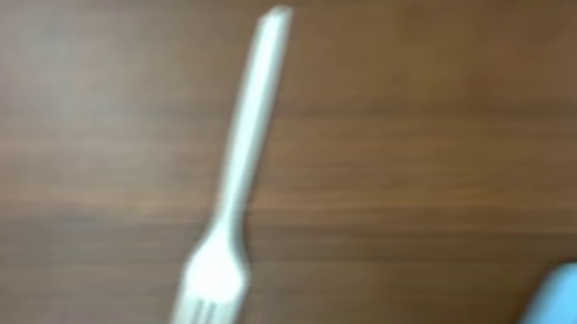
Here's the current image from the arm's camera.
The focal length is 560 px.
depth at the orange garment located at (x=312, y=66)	orange garment not found
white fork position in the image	(x=229, y=199)
